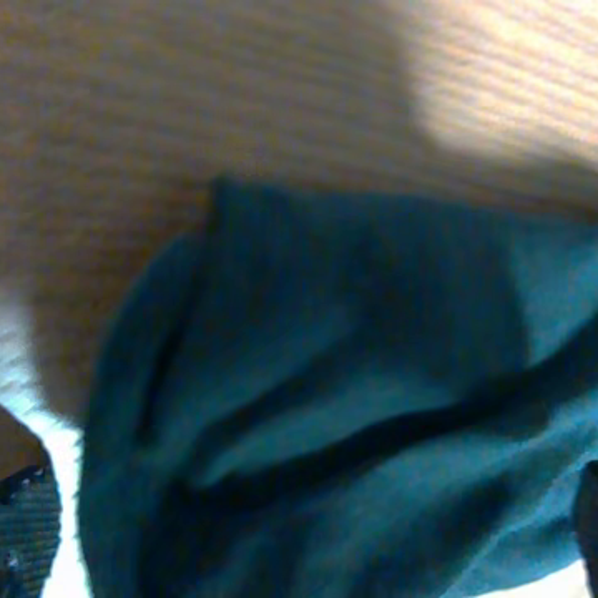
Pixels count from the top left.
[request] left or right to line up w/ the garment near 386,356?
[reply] Right, that's it.
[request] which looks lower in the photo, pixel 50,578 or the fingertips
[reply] Pixel 50,578 is lower in the photo.
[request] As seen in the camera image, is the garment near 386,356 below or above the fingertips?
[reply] The garment near 386,356 appears above the fingertips in the camera image.
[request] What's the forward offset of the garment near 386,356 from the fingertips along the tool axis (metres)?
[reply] Roughly 0.028 metres.
